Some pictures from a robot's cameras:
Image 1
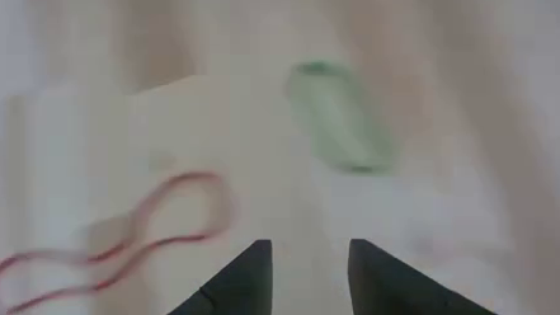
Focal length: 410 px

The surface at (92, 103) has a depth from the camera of 10.3 inches.
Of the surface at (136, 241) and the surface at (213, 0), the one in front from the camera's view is the surface at (136, 241).
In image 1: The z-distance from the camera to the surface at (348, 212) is 8.7 inches.
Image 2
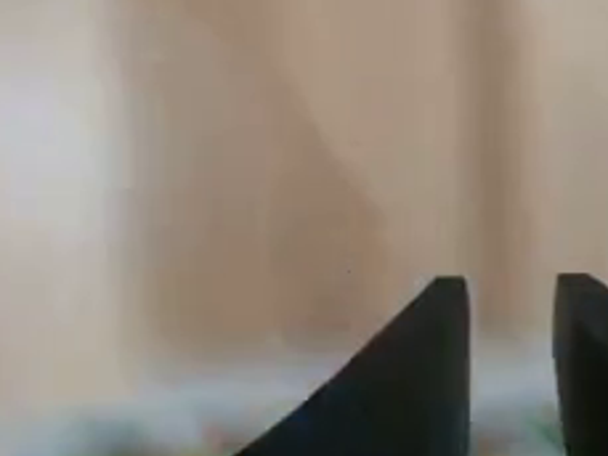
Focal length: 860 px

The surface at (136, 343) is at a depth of 9.2 inches.
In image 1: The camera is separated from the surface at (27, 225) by 9.5 inches.
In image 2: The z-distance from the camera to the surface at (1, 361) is 9.2 inches.
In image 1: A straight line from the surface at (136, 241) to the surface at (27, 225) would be 2.8 inches long.
